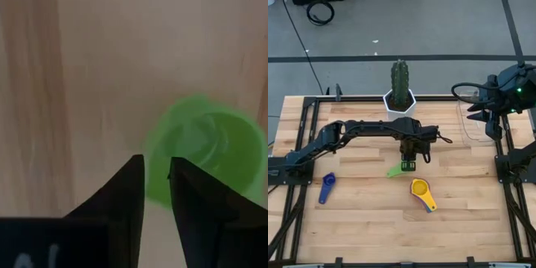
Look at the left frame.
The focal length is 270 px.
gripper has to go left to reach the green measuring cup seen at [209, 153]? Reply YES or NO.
NO
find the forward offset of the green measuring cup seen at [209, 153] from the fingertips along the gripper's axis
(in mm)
40 mm
